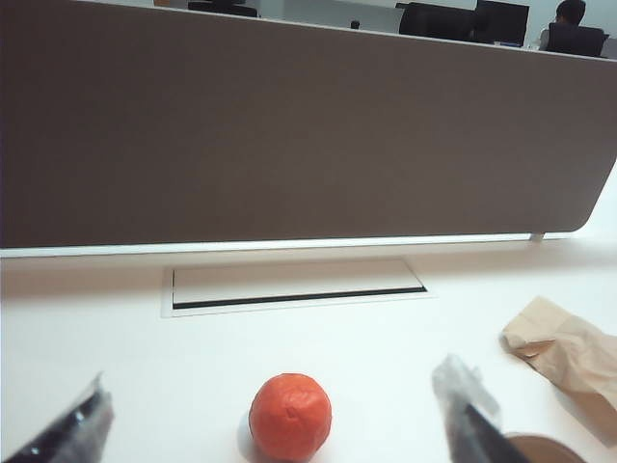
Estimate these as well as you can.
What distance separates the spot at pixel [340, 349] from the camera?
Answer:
roughly 53.8 cm
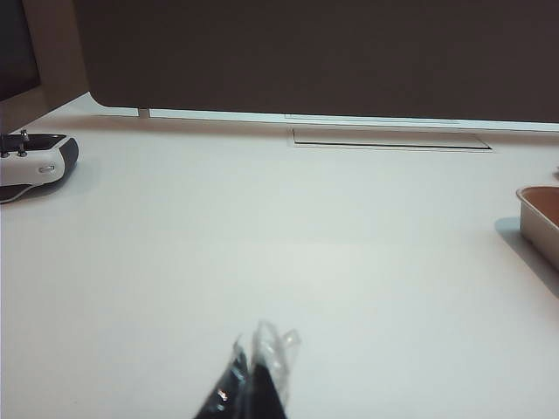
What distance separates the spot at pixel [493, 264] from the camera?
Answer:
roughly 41.4 cm
